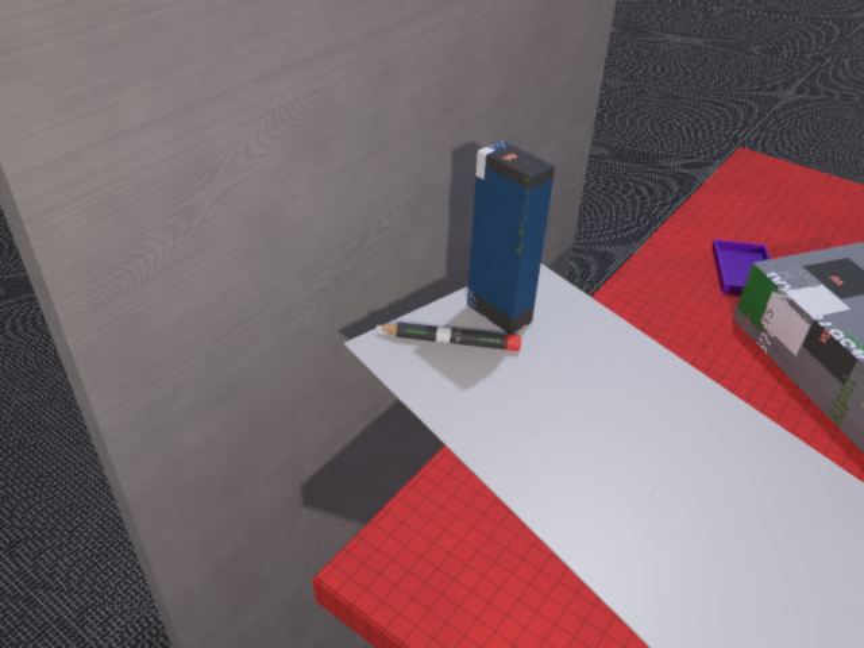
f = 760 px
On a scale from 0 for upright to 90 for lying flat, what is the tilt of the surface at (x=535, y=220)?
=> 0°
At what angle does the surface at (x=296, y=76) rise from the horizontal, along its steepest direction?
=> 90°
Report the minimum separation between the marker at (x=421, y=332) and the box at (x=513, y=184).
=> 0.9 cm
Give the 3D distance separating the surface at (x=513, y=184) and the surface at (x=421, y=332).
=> 13.8 cm
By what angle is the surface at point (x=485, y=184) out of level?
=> 90°
